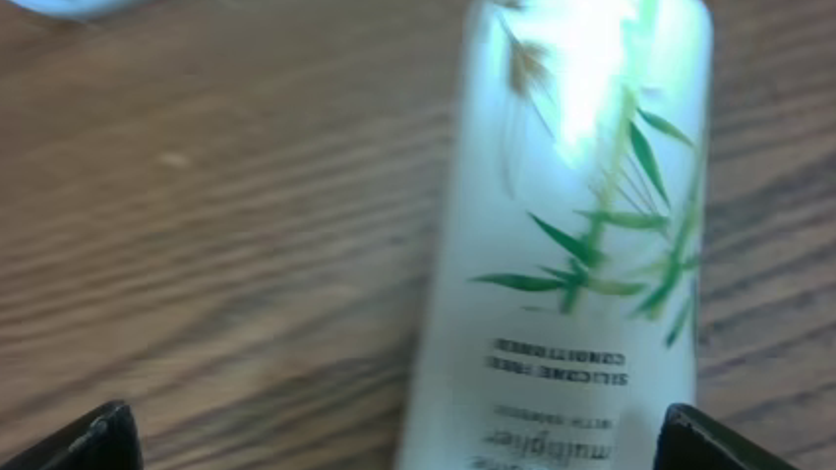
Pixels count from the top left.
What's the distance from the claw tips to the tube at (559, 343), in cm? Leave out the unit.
3.5
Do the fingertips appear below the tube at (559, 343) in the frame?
yes
